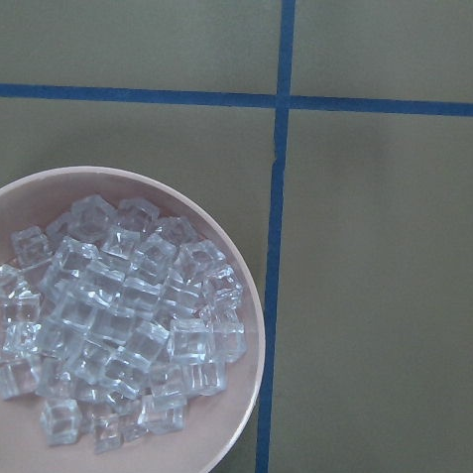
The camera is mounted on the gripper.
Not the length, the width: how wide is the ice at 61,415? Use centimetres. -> About 2.7 cm
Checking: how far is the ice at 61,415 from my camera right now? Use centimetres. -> About 30.8 cm
